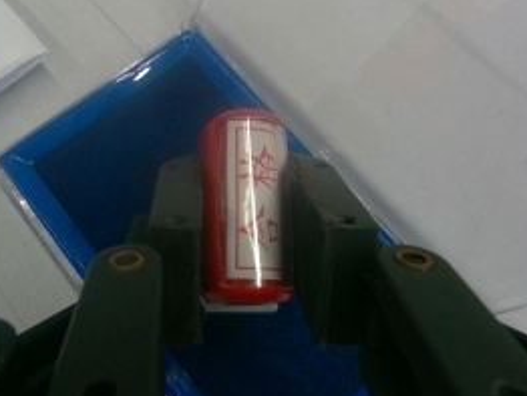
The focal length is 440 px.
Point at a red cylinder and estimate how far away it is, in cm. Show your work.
Position in the image: (244, 143)
Opposite edges: (244, 111), (247, 304)
Apparent size = sqrt((247 - 244)**2 + (304 - 111)**2) = 193 px
Real size ~ 4.1 cm
Depth = focal length * real size / apparent size = 440 * 4.1 / 193 = 9.3 cm
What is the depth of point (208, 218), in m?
0.092
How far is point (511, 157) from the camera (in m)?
0.169
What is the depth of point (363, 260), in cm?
7.3
